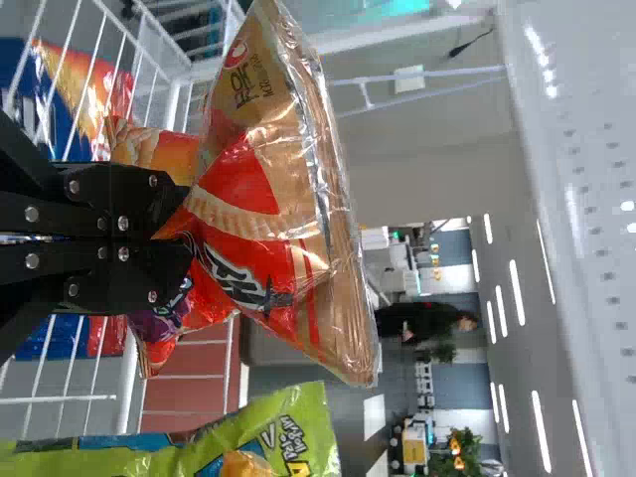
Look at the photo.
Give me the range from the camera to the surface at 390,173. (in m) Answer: I'd estimate 1.700 metres.
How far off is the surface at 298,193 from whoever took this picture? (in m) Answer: Roughly 0.144 metres.
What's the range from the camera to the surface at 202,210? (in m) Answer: The camera is 0.141 metres from the surface at 202,210.
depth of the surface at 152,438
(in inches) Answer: The camera is 10.1 inches from the surface at 152,438.
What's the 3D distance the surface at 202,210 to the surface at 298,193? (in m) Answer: About 0.035 metres apart.
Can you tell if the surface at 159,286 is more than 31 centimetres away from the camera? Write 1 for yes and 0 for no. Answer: 0
